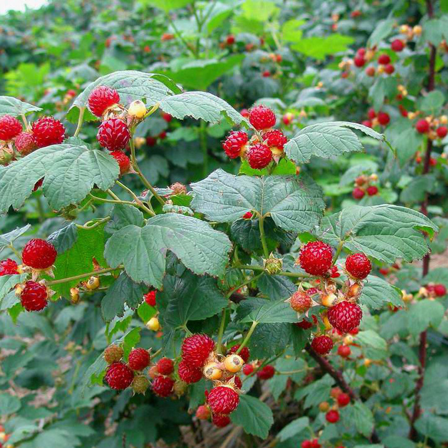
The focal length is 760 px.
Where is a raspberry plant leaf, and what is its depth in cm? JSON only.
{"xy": [164, 239], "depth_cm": 33.4}
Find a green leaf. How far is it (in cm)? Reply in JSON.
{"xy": [260, 199], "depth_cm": 37.4}
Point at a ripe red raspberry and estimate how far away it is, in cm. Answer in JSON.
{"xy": [196, 349], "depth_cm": 33.8}
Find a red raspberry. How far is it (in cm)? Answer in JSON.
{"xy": [38, 254], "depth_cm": 34.9}
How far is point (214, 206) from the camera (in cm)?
36.6
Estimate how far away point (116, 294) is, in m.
0.359
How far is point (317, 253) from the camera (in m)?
0.340
